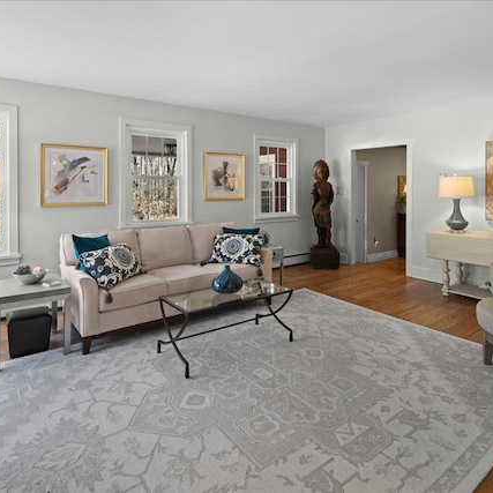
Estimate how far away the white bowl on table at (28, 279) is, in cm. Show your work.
Endpoints: (13, 276), (46, 274)
Physical size ≈ 26.9 cm
Size in pixels = √((46 - 13)² + (276 - 274)²) = 33 px
Focal length ≈ 380 px
Distance from the camera = focal length × physical size / size in pixels = 380 × 26.9 / 33 = 309.8 cm
